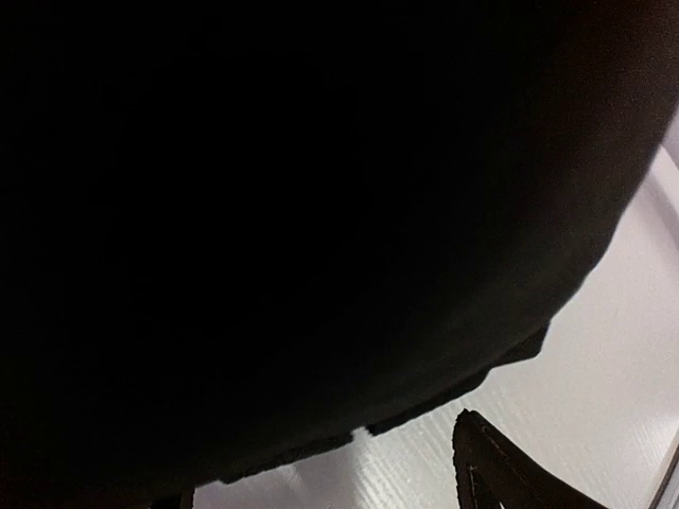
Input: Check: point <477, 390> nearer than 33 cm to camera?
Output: yes
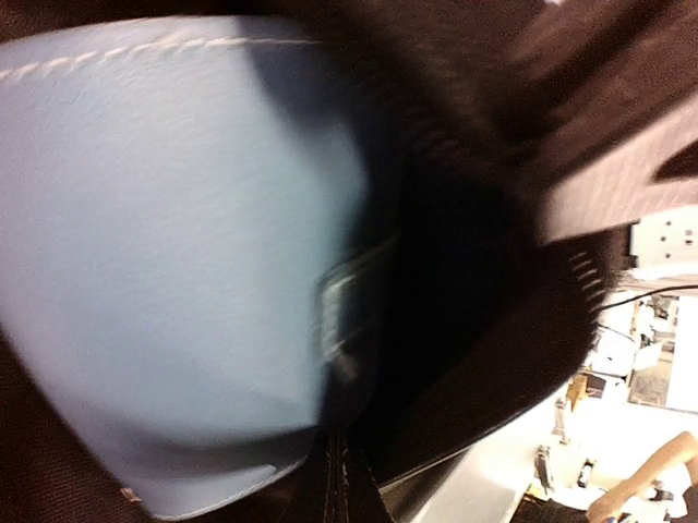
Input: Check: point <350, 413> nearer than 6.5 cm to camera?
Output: no
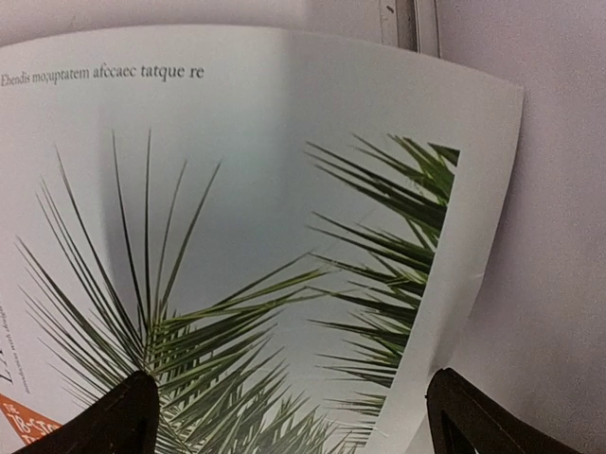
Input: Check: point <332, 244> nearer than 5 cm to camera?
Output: no
